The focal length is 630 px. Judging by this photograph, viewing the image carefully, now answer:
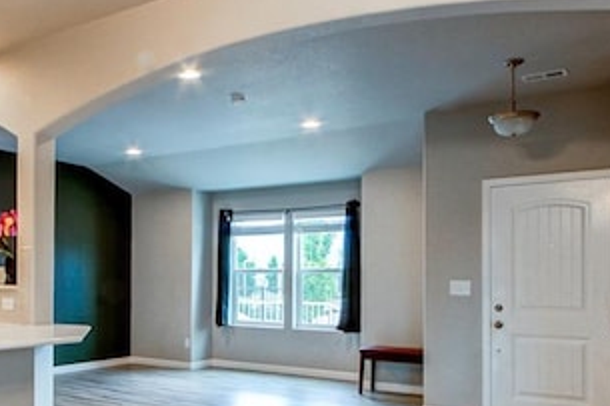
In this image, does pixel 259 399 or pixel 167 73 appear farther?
pixel 259 399

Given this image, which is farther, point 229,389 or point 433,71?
point 229,389

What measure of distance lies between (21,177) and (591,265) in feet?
14.5

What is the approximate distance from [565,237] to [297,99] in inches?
98.9

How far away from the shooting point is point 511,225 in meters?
5.73

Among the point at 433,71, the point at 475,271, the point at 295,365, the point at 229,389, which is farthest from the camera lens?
the point at 295,365

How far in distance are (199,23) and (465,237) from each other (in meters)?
3.38

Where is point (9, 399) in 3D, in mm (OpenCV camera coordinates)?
(-1594, 1050, 3159)

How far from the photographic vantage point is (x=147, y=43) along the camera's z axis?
365 centimetres

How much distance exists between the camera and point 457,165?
597 cm

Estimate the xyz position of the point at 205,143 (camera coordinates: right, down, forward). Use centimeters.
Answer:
(-114, -66, 718)

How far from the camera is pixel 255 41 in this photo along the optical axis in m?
3.31

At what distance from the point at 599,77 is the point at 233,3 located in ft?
10.3

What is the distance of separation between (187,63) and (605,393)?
13.8 feet

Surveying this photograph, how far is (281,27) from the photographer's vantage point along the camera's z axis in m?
3.20

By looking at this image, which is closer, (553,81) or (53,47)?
(53,47)

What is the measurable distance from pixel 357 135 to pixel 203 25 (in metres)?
3.57

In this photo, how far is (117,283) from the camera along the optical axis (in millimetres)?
9141

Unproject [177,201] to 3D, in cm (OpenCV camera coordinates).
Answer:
(-187, -2, 912)

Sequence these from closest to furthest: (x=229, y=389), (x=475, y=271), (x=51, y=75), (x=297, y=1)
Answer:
(x=297, y=1), (x=51, y=75), (x=475, y=271), (x=229, y=389)

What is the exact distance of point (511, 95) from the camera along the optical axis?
18.3 ft

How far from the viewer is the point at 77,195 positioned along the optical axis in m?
8.55

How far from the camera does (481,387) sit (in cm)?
565
